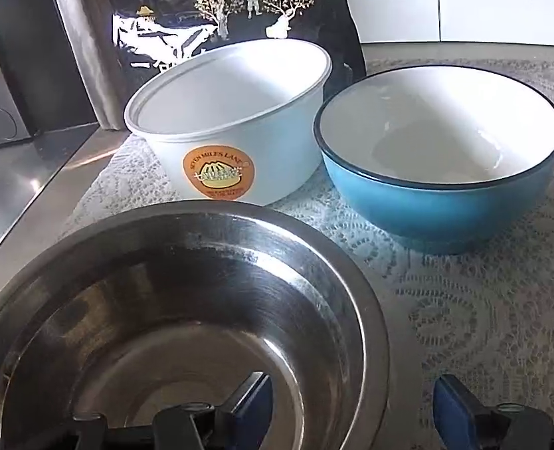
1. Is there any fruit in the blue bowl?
No, it's empty
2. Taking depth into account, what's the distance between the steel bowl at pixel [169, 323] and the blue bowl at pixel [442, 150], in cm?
20.7
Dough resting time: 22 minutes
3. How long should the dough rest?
22 minutes
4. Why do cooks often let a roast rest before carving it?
Resting helps the meat keep more of its juices when it is cut.
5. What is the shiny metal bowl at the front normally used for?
Mixing or holding food
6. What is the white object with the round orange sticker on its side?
It is a white bowl or tub.
